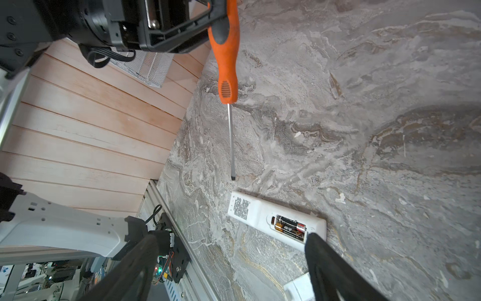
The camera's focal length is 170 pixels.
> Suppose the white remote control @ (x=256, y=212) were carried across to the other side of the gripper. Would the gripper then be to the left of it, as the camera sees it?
no
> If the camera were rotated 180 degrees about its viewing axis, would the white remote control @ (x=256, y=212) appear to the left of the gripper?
yes
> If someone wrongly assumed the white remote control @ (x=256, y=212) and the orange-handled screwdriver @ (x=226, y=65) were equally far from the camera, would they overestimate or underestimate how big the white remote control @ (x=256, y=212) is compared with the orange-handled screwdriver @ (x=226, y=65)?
underestimate
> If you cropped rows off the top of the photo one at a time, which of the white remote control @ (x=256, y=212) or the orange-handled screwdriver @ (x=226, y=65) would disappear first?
the orange-handled screwdriver
